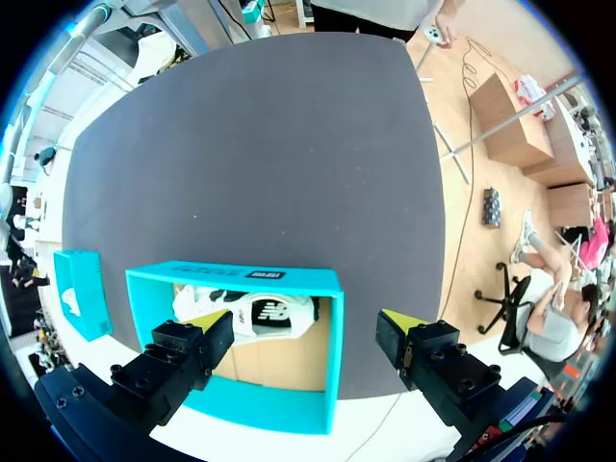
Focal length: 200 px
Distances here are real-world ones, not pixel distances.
[INFO] the spot at <213, 73>–the spot at <189, 160> distance: 27.5 centimeters
[INFO] camera depth of the spot at <408, 244>: 35.7 centimeters
[INFO] range to the spot at <213, 73>: 38.4 centimeters
[INFO] closest to lens, the spot at <217, 305> or the spot at <189, 160>: the spot at <217, 305>
[INFO] the spot at <231, 339> observed depth: 10.4 centimeters
[INFO] the spot at <378, 192> farther than the spot at <436, 332> by: 29.6 centimeters
